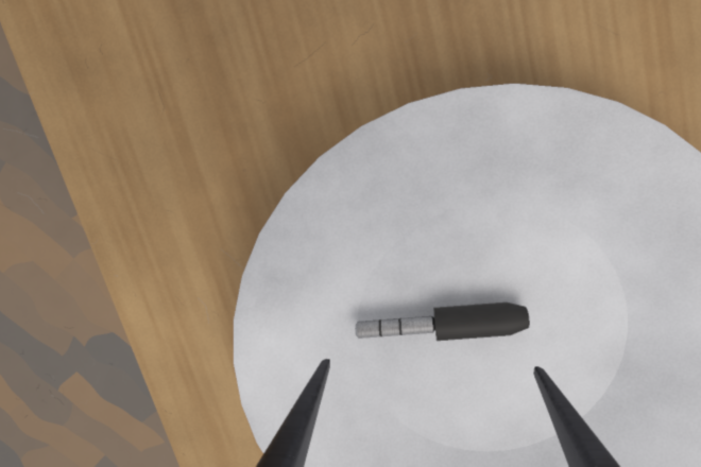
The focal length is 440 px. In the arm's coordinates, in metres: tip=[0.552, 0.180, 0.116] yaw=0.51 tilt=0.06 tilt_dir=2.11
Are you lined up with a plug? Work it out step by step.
Plug: at (454, 323)
Spot straight below the gripper: (428, 327)
Offset right in the picture: about 0.010 m
Offset up in the picture: about 0.003 m
Picture right, in the arm's axes = (cos(yaw), sin(yaw)) = (cos(0.51), sin(0.51)) = (0.873, 0.488)
Picture up, in the arm's axes = (-sin(yaw), cos(yaw)) = (-0.488, 0.873)
Move = offset right * picture right + offset up * picture up = 0.010 * (0.873, 0.488) + 0.003 * (-0.488, 0.873) = (0.007, 0.007) m
Target = tip + move = (0.552, 0.180) + (0.007, 0.007) = (0.559, 0.187) m
Length of the move = sqrt(0.007^2 + 0.007^2) = 0.010 m
Lined up (within 0.02 m)? 0.010 < 0.02, so yes
